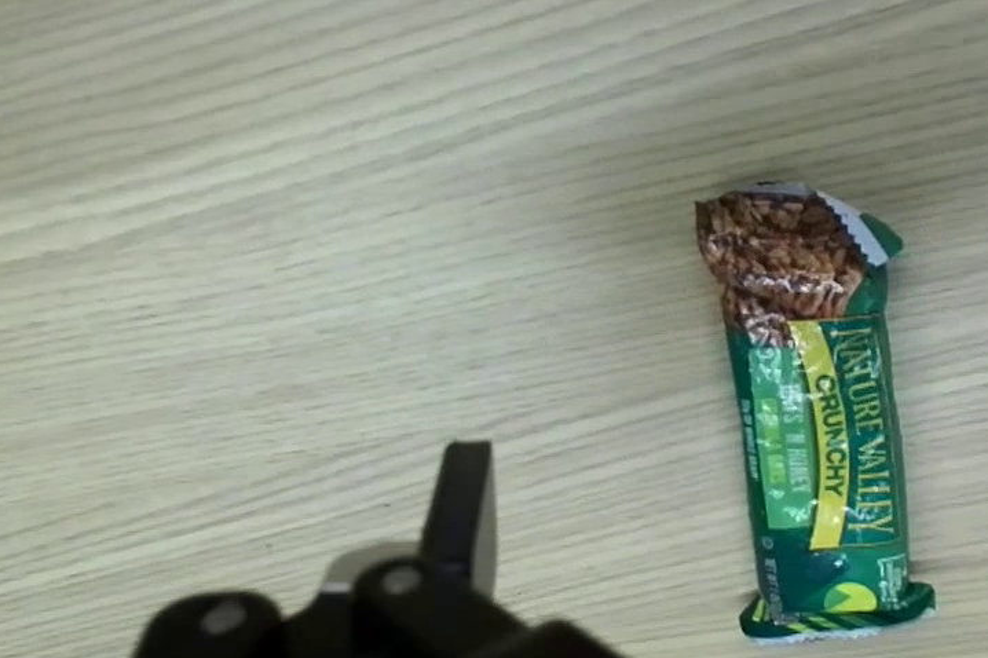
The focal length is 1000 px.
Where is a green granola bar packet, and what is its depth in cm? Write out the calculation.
Position in the image: (796, 252)
Opposite edges: (793, 185), (843, 637)
Size in pixels = sqrt((843 - 793)^2 + (637 - 185)^2) = 455 px
Physical size: about 12.8 cm
Distance from the camera = focal length * physical size / size in pixels = 1000 * 12.8 / 455 = 28.1 cm
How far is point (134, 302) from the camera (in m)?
0.31
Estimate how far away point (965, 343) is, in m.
0.28
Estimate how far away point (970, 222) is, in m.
0.27
